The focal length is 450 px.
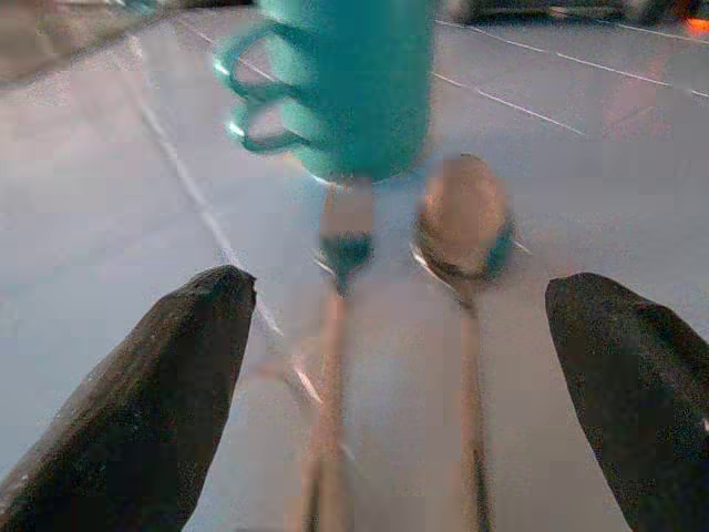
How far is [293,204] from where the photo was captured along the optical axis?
0.226 m

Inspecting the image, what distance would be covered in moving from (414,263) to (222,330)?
11.3 cm

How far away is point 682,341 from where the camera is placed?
0.224 ft

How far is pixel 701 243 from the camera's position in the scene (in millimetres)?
182

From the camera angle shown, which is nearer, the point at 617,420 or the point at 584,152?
the point at 617,420

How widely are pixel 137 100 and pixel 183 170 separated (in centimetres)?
15.6

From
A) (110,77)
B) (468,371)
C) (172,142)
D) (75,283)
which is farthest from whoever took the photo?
(110,77)

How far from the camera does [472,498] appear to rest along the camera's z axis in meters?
0.111

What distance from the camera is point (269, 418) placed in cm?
13.4

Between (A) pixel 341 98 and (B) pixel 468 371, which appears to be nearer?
(B) pixel 468 371

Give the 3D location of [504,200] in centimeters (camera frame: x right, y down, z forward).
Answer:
(7.2, -2.8, 21.4)

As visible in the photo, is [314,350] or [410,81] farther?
[410,81]

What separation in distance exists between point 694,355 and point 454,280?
103mm

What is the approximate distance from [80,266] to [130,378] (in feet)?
0.552

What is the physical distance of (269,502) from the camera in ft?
0.380

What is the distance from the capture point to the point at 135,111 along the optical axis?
0.352 meters

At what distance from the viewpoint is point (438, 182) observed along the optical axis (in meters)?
0.190

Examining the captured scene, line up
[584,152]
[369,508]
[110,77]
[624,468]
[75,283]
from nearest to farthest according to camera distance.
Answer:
[624,468]
[369,508]
[75,283]
[584,152]
[110,77]

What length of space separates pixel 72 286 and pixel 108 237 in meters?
0.035

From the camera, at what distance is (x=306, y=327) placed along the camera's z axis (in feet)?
0.526

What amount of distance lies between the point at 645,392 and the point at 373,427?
0.255 ft

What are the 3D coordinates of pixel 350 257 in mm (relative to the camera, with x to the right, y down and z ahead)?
(-2, -1, 187)

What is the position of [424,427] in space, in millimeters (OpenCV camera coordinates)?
(20, 48, 128)
